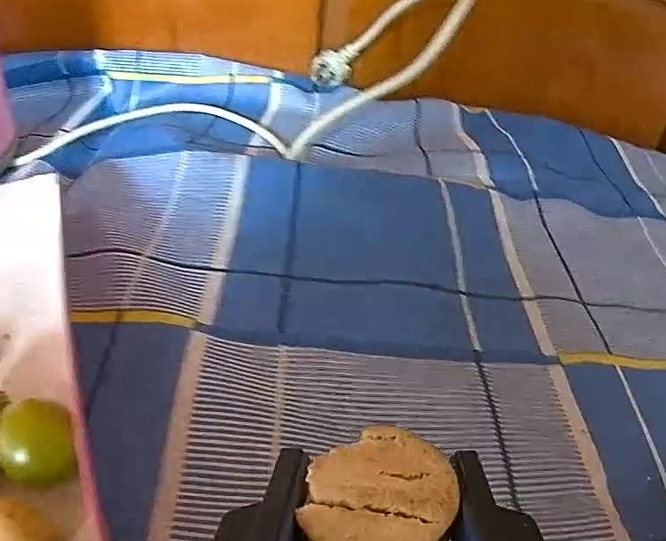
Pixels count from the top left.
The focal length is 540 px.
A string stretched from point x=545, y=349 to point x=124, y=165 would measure 29.3cm.
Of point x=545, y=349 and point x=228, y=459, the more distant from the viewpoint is point x=545, y=349.
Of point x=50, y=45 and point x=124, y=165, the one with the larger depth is point x=50, y=45.
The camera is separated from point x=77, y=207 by 31.4cm.
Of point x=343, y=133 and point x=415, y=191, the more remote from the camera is point x=343, y=133.
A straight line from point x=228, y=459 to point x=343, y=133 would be 29.3cm long.
